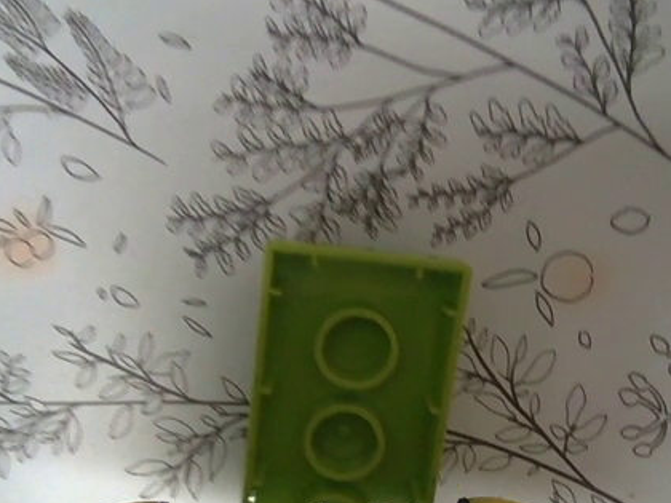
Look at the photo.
<question>Depth reading at point (203, 201) (m)?</question>
<answer>Approx. 0.108 meters</answer>
<question>So how far is the light green brick at (345, 428) from point (520, 160) (m)?</question>
<answer>Approx. 0.053 meters</answer>
<question>Depth estimate for point (520, 160), please. (in m)</question>
<answer>Approx. 0.107 meters</answer>
<question>What is the depth value of point (620, 278) (m)?</question>
<answer>Approx. 0.110 meters</answer>
<question>From where this photo was taken, how far away is the light green brick at (345, 428) (m)?</question>
<answer>Approx. 0.092 meters</answer>
